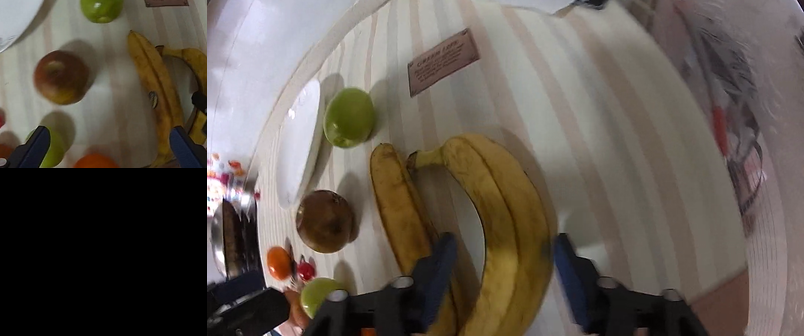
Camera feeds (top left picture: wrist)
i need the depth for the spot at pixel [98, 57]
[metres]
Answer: 0.218
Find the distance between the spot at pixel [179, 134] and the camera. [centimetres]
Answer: 9.3
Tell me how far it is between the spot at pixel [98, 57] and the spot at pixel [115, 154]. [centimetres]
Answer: 13.3
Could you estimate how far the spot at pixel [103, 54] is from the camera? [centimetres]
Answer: 21.8
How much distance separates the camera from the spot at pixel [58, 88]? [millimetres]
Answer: 164
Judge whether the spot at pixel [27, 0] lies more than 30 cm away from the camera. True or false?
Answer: False
